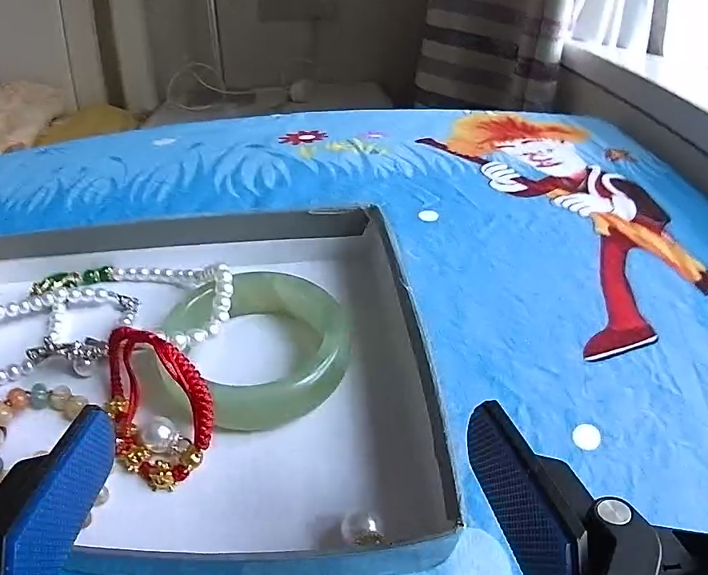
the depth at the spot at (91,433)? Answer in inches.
3.7
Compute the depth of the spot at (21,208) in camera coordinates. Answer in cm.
31.7
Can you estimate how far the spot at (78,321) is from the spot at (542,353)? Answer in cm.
22.0
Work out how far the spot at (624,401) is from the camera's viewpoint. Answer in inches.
7.3
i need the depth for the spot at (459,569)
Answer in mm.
134
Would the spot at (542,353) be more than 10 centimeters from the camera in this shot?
yep
